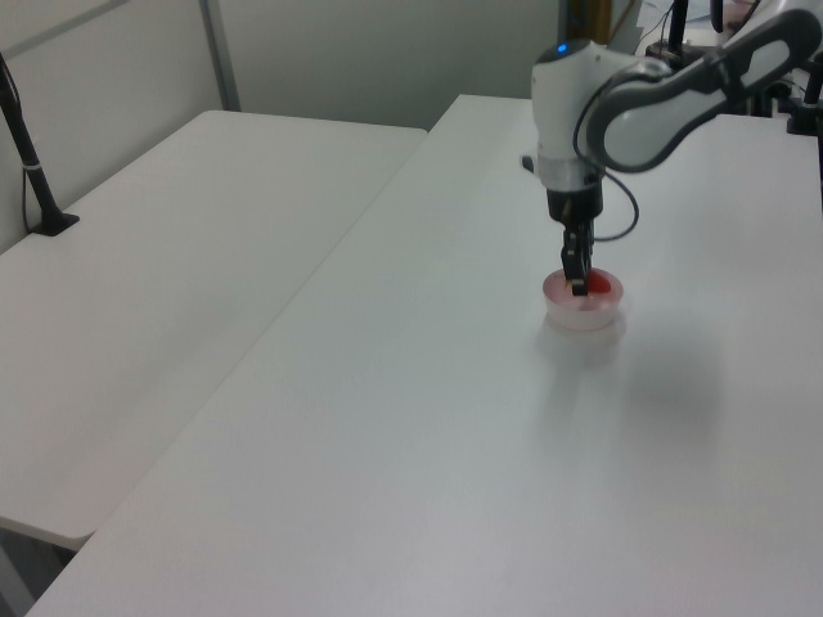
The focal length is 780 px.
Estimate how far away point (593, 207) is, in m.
1.05
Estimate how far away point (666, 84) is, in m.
0.86
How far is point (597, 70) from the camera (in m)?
0.95
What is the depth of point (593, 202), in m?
1.05
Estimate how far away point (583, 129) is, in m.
0.98
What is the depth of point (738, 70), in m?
0.83
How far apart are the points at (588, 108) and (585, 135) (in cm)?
3.6
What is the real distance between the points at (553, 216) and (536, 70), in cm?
20.5
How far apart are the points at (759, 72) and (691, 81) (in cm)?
6.8
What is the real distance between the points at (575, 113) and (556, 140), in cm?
4.4
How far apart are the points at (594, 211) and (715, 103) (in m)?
0.24
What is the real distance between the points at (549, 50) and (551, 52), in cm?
0.8
